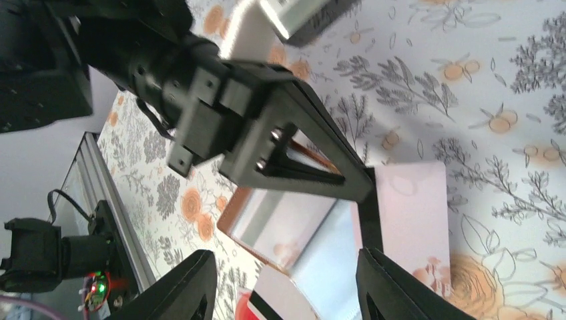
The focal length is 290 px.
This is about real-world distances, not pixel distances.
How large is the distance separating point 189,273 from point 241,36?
0.386 ft

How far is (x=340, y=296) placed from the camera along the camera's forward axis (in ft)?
0.732

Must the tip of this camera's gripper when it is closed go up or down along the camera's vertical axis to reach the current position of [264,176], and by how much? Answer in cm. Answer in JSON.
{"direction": "up", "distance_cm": 2.6}

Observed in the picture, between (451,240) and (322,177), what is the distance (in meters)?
0.095

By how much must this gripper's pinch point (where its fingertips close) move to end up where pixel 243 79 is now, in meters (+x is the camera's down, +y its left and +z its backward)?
(-0.073, 0.021, -0.039)

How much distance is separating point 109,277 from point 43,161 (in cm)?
36.3

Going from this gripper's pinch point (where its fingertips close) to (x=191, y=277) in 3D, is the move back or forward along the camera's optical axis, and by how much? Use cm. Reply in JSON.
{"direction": "back", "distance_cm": 2.2}

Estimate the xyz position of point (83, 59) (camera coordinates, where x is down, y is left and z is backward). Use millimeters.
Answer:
(-64, 125, -176)

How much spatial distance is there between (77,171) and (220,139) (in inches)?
24.86

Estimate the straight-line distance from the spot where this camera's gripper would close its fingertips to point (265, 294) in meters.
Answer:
0.193

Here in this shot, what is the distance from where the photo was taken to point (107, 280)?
43.0 cm

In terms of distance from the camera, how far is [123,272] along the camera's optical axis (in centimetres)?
41.4

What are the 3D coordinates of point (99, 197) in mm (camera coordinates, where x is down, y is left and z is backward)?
(64, 343, -528)

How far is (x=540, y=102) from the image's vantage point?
0.167m

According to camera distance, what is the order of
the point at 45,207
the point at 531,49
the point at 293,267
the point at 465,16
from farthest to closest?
the point at 45,207 → the point at 293,267 → the point at 465,16 → the point at 531,49

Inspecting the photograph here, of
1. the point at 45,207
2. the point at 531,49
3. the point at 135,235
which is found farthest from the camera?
the point at 45,207

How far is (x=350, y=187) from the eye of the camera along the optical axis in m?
0.166

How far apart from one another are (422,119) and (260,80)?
0.131 m

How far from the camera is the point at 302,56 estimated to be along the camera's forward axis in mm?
284

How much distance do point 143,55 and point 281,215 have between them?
15.6 cm

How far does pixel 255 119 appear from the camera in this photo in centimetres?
15.6

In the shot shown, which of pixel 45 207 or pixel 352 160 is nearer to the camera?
pixel 352 160

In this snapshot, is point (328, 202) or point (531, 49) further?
point (328, 202)

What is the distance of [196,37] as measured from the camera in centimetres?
17.6

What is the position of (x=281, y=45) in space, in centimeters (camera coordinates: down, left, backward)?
(-12.4, 0.2, -30.3)

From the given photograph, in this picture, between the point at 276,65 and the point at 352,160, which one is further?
the point at 276,65

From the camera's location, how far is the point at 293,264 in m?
0.253
